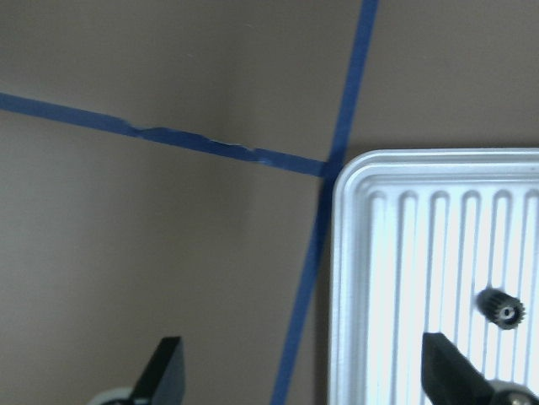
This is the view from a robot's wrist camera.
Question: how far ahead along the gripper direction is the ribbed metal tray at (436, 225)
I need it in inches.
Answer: 3.6 inches

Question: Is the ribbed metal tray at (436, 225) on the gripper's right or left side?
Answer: right

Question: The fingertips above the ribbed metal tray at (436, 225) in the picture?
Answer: no

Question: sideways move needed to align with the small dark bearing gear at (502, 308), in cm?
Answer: right 13.2 centimetres

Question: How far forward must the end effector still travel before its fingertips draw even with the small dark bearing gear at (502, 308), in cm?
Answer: 8.0 centimetres

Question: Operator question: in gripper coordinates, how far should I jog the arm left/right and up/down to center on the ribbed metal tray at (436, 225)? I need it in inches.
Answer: right 3.7 inches, up 1.4 inches

